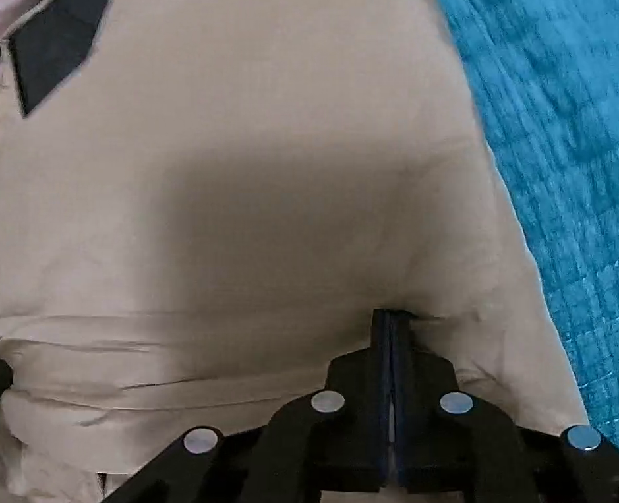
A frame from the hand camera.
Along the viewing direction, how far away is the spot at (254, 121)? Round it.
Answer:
6 inches
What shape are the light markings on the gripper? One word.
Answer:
round
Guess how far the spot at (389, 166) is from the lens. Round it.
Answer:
5 inches
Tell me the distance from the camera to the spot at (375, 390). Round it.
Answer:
3 inches
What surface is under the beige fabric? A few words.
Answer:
blue quilted fabric
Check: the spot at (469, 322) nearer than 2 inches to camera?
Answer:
no
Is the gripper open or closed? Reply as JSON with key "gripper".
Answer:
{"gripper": "closed"}
